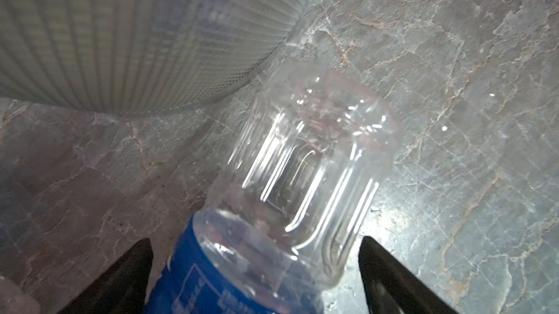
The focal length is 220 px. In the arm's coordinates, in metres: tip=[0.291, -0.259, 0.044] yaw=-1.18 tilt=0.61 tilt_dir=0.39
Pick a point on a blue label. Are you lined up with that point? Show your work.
Blue label: pixel (225, 288)
Where the gripper would land if lowered vertically: (253, 252)
Offset right in the picture ≈ -0.008 m
Offset up in the picture ≈ 0.001 m
Picture right, in the arm's axes = (cos(yaw), sin(yaw)) = (cos(-1.18), sin(-1.18)) = (0.381, -0.925)
Picture up, in the arm's axes = (-sin(yaw), cos(yaw)) = (0.925, 0.381)
Move = offset right · picture right + offset up · picture up = -0.008 · (0.381, -0.925) + 0.001 · (0.925, 0.381) = (-0.002, 0.008) m
Target = tip + move = (0.291, -0.259) + (-0.002, 0.008) = (0.289, -0.251) m
Length of the move = √((-0.002)² + 0.008²) = 0.008 m
Lined up (within 0.02 m)? 0.008 < 0.02, so yes
